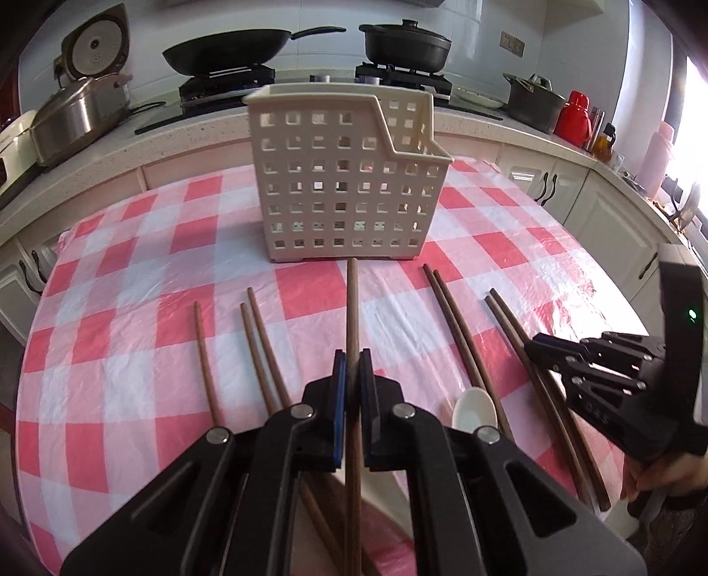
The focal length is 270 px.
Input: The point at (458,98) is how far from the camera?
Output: 62.7cm
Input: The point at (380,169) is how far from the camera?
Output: 18.1cm
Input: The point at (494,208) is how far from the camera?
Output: 35.5cm
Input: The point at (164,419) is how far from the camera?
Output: 13.9cm
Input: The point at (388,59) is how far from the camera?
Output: 49.1cm
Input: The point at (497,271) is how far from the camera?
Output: 26.2cm
